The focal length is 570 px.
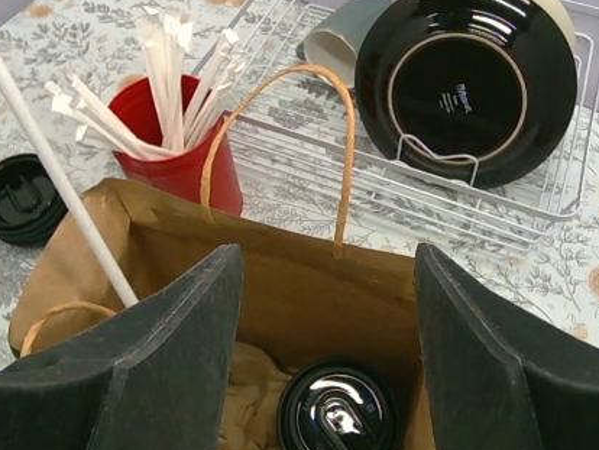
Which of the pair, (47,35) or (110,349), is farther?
(47,35)

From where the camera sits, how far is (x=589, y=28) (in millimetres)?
634

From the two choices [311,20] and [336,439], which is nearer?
[336,439]

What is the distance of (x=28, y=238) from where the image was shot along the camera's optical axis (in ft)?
1.955

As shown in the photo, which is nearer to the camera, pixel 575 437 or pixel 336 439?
pixel 575 437

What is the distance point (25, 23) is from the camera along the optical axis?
815 millimetres

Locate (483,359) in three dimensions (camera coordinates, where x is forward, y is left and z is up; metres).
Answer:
(0.081, -0.026, -0.019)

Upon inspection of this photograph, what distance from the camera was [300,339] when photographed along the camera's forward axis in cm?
45.2

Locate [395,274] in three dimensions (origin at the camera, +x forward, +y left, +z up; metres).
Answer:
(0.309, -0.052, -0.026)

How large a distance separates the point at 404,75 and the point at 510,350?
1.649ft

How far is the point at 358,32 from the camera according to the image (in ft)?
2.063

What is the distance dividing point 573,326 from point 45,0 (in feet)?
2.726

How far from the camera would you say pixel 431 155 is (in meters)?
0.576

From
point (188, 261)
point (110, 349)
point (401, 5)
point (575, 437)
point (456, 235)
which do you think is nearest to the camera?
point (575, 437)

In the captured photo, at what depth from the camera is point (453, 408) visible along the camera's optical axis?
101 millimetres

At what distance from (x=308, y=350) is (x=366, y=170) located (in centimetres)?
26.1

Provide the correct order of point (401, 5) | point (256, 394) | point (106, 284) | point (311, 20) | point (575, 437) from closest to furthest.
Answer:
point (575, 437), point (106, 284), point (256, 394), point (401, 5), point (311, 20)

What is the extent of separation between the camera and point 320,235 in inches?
24.25

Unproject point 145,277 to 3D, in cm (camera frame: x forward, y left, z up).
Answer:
(38.9, 10.2, -3.4)

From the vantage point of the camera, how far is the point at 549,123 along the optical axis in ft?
1.735

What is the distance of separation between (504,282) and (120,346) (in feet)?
1.792

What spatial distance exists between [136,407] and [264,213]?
0.560m

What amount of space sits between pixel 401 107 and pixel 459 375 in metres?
0.499
